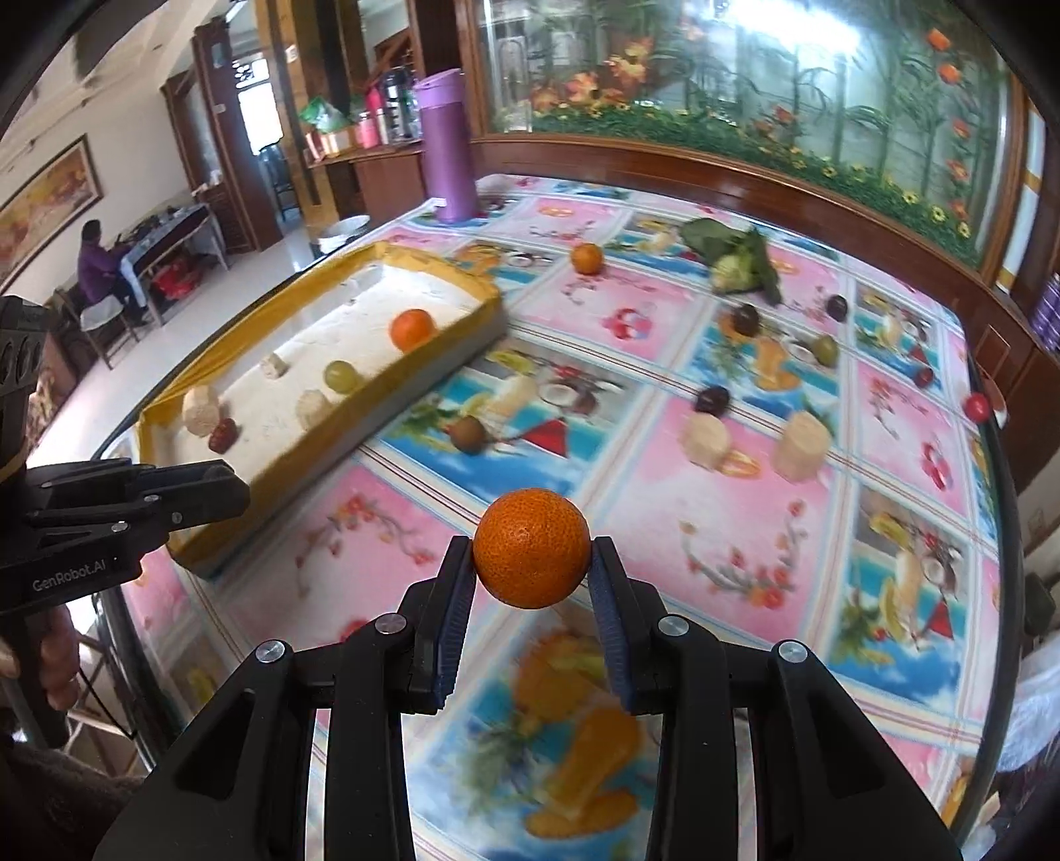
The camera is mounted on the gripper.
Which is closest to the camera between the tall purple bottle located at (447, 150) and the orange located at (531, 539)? Of the tall purple bottle located at (447, 150) and the orange located at (531, 539), the one in front from the camera's view is the orange.
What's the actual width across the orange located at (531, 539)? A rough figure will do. The orange located at (531, 539) has a width of 3 cm.
